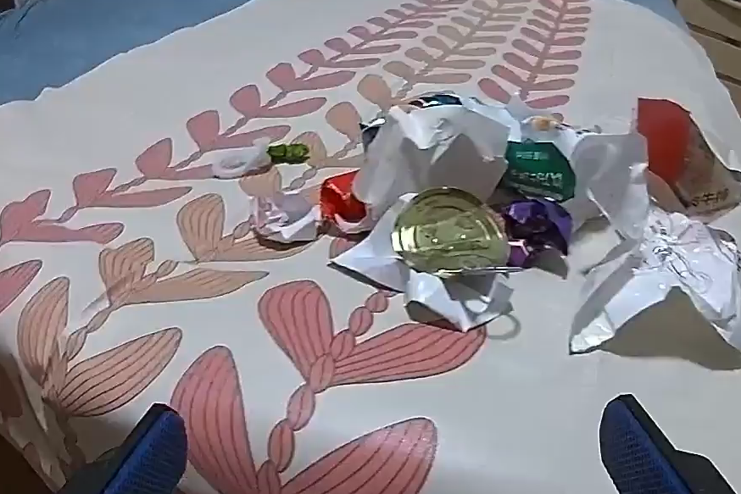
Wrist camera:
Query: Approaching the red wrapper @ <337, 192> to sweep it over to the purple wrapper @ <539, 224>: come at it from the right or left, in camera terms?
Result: Left.
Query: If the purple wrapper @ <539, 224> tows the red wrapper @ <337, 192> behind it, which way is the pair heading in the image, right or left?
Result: Right.
